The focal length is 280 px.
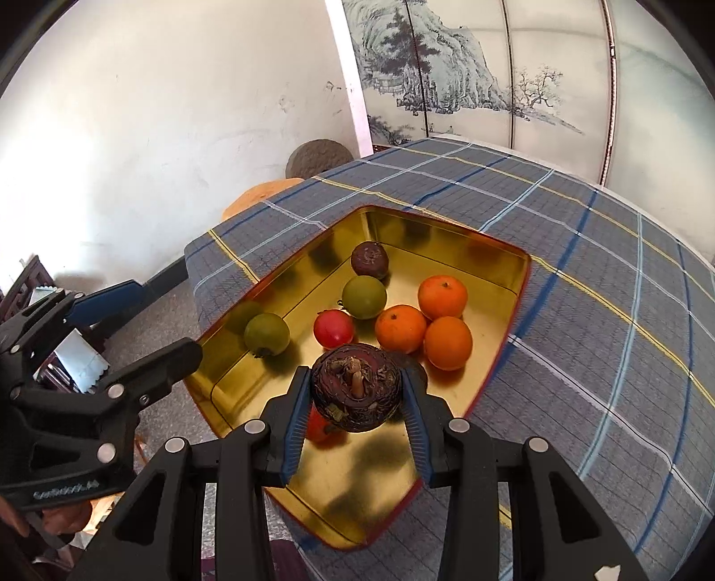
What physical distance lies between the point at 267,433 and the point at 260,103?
1674 millimetres

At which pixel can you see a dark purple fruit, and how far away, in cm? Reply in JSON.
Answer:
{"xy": [369, 259], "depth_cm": 24.8}

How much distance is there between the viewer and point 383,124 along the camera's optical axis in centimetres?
142.8

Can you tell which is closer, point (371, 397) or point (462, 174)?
point (371, 397)

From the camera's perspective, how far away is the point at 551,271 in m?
0.23

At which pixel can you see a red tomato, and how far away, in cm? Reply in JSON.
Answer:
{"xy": [334, 330], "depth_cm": 19.8}

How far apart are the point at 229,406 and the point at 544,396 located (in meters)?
0.24

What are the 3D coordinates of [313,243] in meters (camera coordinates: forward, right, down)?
(0.239, -0.038, -0.053)

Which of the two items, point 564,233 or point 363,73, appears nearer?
point 564,233

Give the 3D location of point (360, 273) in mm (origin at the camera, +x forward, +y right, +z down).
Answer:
(251, 4, -27)

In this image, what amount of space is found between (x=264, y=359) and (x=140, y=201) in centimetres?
152.0

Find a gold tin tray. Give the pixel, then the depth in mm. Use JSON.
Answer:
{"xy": [358, 487], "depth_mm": 141}

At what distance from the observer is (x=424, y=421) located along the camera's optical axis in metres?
0.08

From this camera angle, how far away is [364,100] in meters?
1.38

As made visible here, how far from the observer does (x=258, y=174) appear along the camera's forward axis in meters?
1.43

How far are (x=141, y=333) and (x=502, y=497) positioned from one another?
1.75 metres

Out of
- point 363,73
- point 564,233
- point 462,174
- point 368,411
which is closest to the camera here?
point 368,411

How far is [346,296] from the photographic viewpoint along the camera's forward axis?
215 mm

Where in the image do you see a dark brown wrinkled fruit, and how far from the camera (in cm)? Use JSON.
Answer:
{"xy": [355, 393], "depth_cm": 10.0}

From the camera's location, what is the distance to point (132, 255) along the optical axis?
119.3cm

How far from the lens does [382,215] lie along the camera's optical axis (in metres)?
0.26
